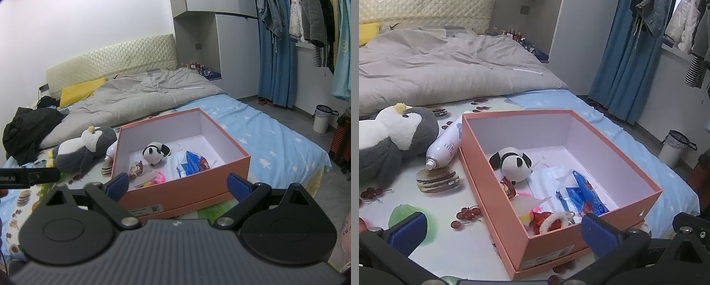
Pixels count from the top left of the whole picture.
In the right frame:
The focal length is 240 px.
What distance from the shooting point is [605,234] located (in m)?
0.105

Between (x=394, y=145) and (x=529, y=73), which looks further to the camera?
(x=529, y=73)

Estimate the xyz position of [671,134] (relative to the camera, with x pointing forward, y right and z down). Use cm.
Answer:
(193.5, 126.1, -9.2)

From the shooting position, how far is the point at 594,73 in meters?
2.530

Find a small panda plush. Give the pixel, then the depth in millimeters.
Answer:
(514, 163), 496 millimeters

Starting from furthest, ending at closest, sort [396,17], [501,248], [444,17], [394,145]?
[444,17] → [396,17] → [394,145] → [501,248]

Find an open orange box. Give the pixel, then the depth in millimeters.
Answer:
[608,157], 553 millimeters

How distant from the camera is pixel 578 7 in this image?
189.2 cm

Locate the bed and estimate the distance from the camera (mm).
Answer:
(429, 202), 430 mm

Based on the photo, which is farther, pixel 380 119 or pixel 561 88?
pixel 561 88

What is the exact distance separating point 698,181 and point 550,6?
1859 mm

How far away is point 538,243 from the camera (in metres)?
0.288

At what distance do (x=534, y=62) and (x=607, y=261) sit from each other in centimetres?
134.1

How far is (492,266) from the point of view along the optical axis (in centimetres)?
34.9

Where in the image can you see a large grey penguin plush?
[371,147]

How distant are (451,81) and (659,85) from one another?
2125 mm

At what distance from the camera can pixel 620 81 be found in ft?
7.561

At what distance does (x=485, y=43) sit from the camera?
4.388 ft

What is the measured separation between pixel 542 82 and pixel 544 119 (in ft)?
1.656

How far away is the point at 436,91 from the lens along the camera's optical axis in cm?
72.1

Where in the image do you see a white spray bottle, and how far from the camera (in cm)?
[444, 147], 50.8 cm

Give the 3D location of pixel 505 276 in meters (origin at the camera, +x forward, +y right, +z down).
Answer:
(0.339, -0.041, 0.213)
